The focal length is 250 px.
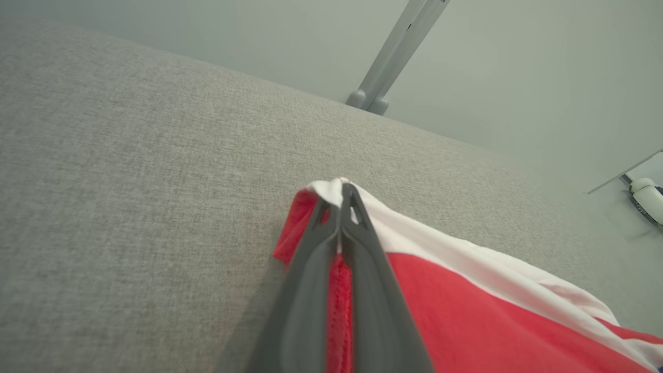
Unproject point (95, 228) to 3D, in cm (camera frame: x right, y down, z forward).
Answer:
(-9.3, 2.0, 9.6)

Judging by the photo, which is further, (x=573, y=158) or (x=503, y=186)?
(x=573, y=158)

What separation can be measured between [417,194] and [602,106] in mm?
959

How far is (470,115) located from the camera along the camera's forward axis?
701 mm

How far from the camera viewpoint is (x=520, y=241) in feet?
0.74

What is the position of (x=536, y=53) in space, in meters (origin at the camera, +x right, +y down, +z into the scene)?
(0.484, -0.292, 0.580)

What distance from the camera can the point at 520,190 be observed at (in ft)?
1.04

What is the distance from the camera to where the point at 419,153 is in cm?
26.2

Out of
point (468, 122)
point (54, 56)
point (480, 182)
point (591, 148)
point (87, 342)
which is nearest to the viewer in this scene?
point (87, 342)

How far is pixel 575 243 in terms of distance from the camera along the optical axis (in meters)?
0.28

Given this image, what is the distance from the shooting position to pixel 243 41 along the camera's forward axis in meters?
0.47

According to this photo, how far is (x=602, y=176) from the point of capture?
1.06m

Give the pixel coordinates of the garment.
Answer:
(465,295)

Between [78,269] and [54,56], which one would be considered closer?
[78,269]

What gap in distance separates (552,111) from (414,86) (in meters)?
0.47

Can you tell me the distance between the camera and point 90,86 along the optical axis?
0.14 m

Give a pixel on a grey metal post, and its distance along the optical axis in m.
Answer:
[393, 57], 0.548 m

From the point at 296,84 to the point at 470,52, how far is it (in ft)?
1.29

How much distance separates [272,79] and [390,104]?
296mm
